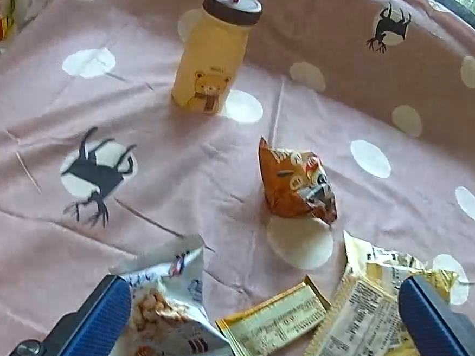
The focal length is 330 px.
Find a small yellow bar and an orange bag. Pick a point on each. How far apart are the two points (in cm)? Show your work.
Small yellow bar: at (272, 327), depth ≈ 23.3 cm
Orange bag: at (296, 183), depth ≈ 30.2 cm
Gap across the image ≈ 11.0 cm
Depth gap = 30.2 − 23.3 = 6.9 cm
Total distance = √(gap across the image² + depth gap²) = √(11.0² + 6.9²) = 13.0 cm
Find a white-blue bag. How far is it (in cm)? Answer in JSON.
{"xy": [167, 308], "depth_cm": 18.0}
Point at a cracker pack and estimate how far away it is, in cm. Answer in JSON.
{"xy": [348, 335], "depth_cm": 22.9}
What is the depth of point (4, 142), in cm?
23.1
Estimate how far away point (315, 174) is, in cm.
30.2
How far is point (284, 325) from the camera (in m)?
0.24
